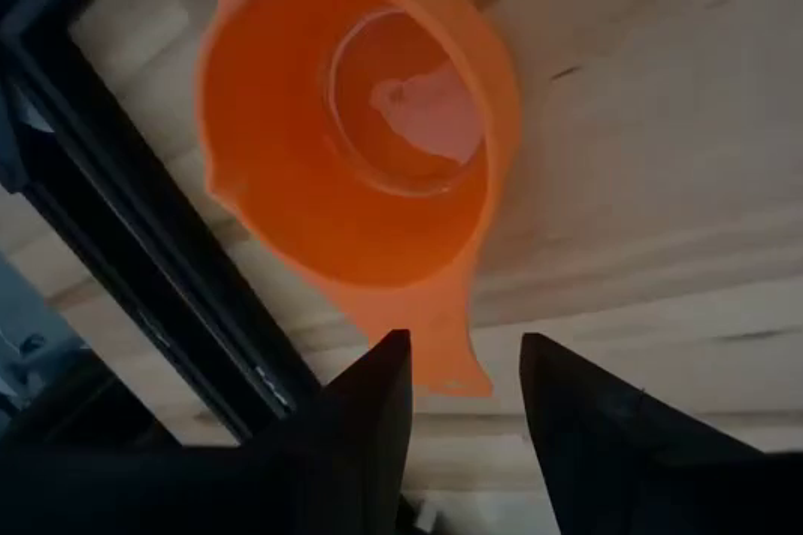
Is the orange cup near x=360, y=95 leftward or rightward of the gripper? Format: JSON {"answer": "left"}
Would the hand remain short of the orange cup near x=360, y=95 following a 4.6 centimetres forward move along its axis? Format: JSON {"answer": true}
